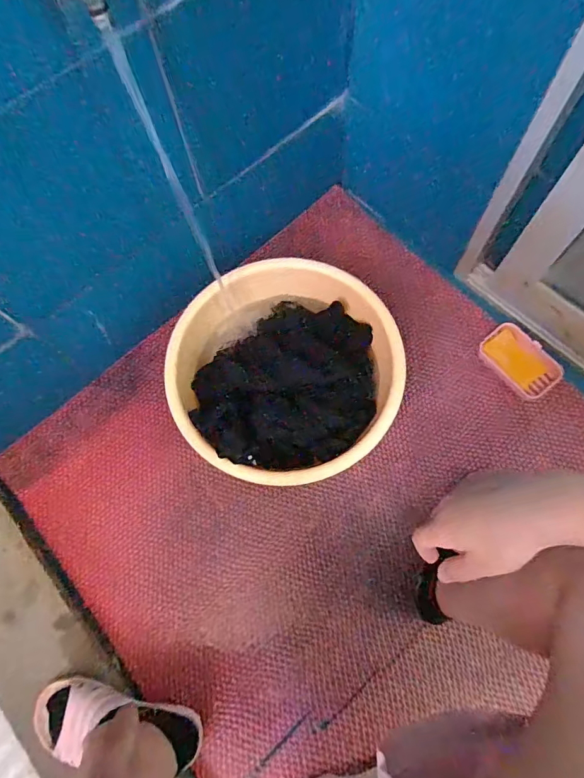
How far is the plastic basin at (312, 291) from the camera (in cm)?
72.2
